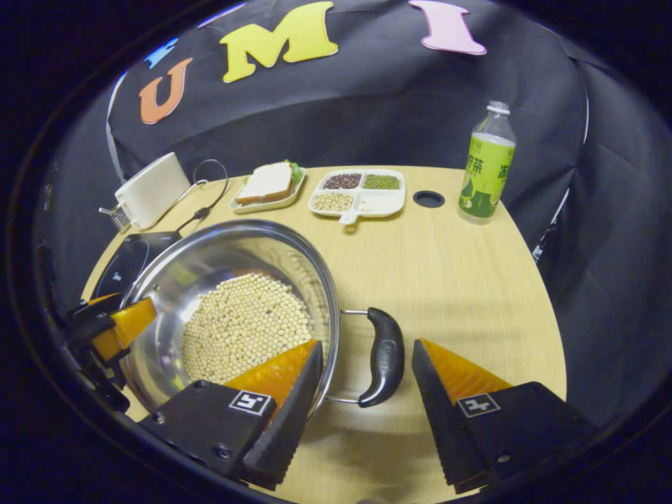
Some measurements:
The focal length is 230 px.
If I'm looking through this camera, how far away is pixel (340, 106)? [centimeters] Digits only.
47.9
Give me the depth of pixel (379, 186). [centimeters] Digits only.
39.0
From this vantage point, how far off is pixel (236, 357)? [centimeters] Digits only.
19.7
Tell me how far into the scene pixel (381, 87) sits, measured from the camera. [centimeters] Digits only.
41.6
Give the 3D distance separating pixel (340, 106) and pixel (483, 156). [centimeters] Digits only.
43.3
